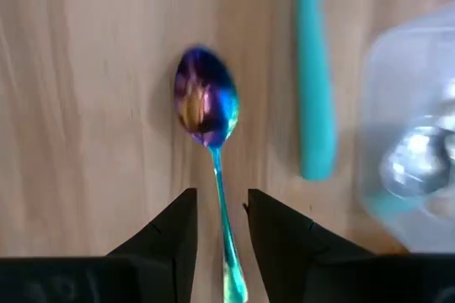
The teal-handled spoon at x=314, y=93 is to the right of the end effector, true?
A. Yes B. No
A
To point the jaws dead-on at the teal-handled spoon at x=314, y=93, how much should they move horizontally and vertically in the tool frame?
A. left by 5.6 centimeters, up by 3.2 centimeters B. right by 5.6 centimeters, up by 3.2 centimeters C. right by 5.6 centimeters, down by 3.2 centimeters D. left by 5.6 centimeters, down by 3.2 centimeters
B
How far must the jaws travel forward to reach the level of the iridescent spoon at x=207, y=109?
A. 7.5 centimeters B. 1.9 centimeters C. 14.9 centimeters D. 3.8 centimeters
D
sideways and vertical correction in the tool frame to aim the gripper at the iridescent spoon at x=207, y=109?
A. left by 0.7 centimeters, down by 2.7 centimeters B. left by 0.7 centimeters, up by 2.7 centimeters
B
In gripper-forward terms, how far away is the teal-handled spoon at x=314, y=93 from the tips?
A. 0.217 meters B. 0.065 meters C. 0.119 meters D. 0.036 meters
B
